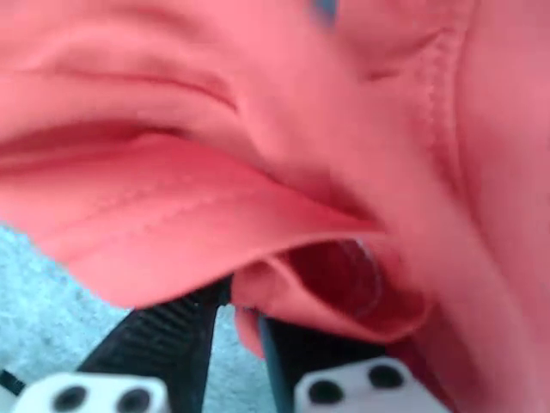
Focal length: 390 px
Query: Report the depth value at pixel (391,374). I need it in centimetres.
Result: around 7.6 centimetres
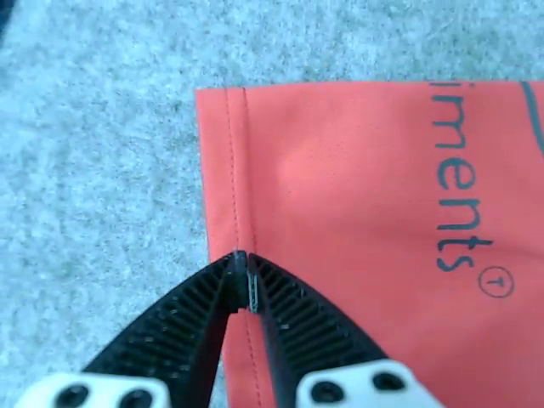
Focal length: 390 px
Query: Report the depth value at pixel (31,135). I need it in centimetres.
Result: around 15.0 centimetres
